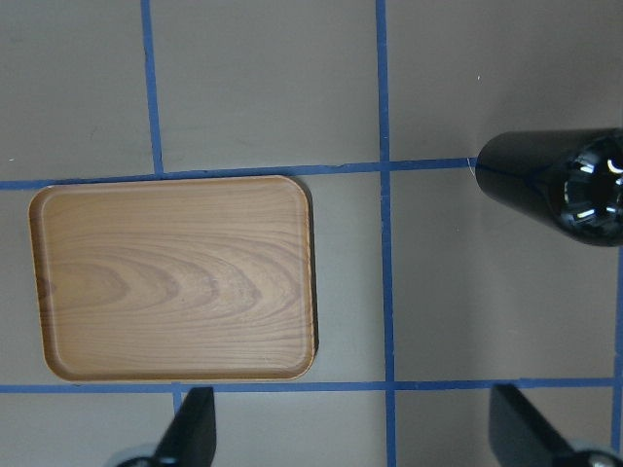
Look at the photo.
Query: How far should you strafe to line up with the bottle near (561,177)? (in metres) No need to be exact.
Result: Roughly 0.14 m to the right.
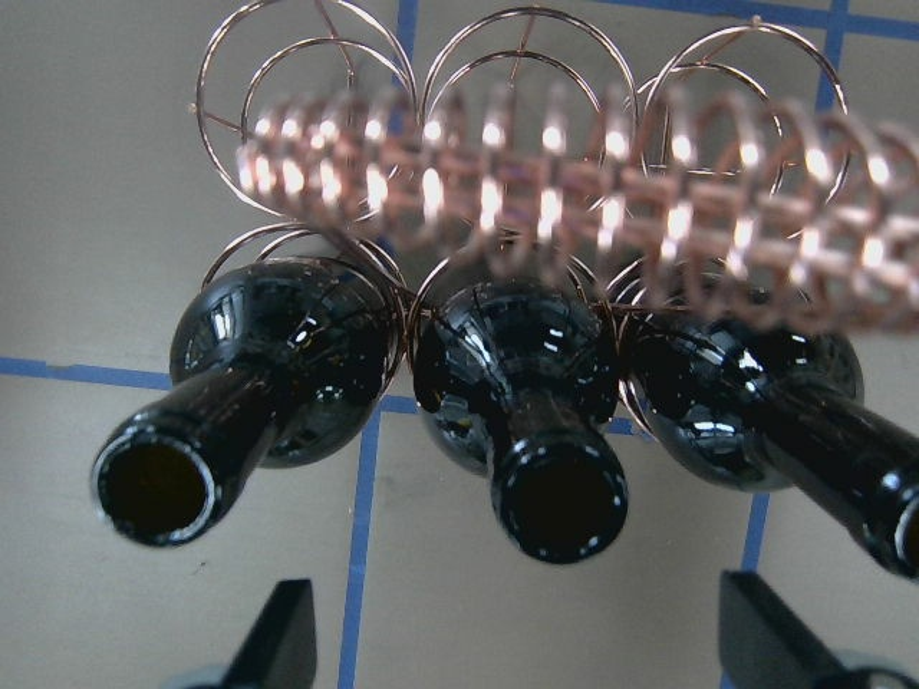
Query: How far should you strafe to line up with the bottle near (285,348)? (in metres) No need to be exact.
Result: Roughly 0.06 m to the left.
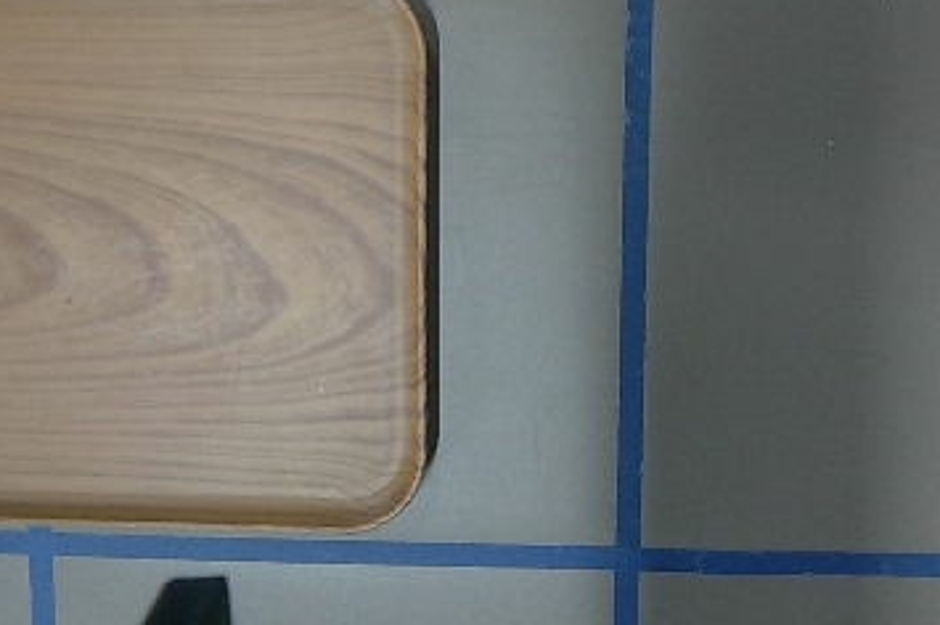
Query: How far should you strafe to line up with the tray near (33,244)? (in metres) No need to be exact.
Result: Roughly 0.20 m to the left.
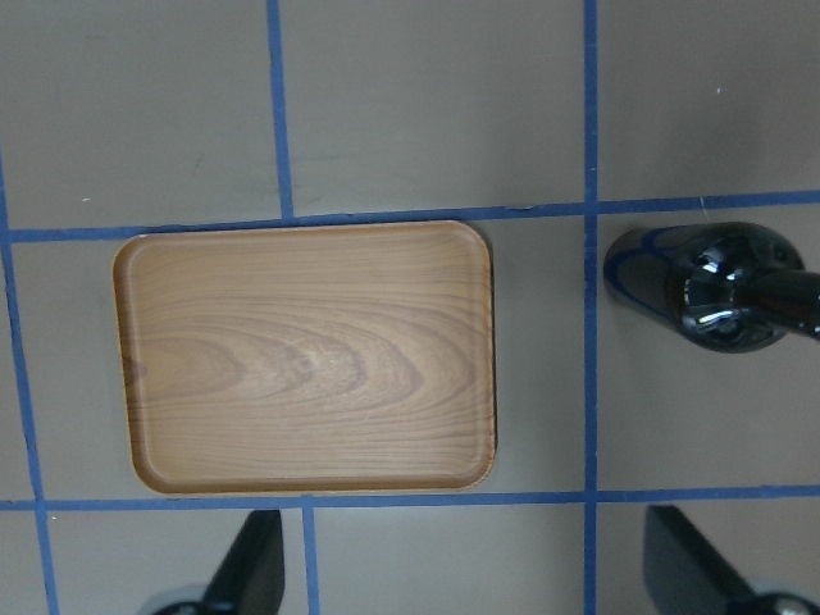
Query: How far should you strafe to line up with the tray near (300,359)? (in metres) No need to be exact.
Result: Roughly 0.11 m to the left.
